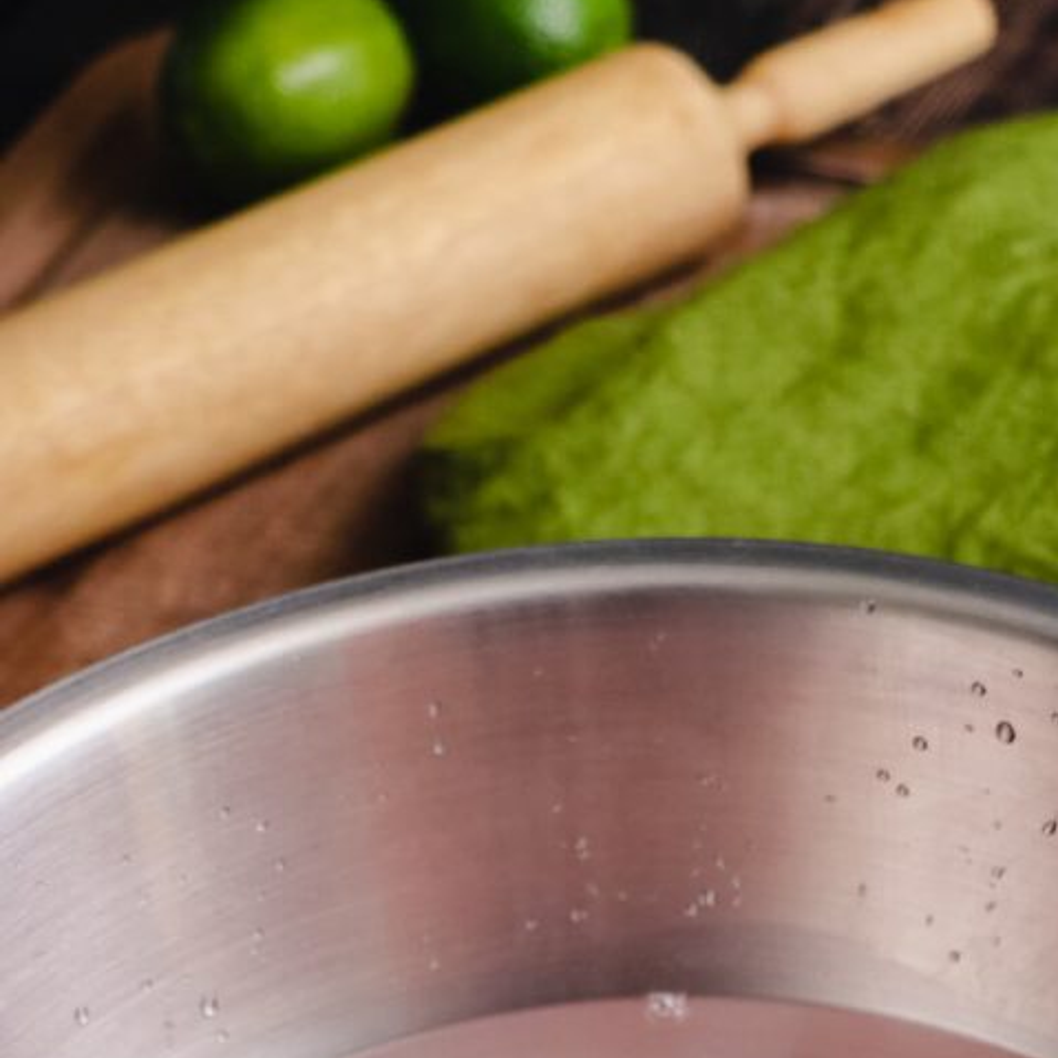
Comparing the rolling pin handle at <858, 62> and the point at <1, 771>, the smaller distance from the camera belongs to the point at <1, 771>.
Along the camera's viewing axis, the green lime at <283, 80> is 32.3 in out.
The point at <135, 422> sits 30.1 in from the camera.
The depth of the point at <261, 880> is 26.8 in.
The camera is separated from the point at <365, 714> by 26.6 in.
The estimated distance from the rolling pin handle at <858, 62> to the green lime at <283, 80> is 5.1 in.
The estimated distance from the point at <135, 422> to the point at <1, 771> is 5.8 in.
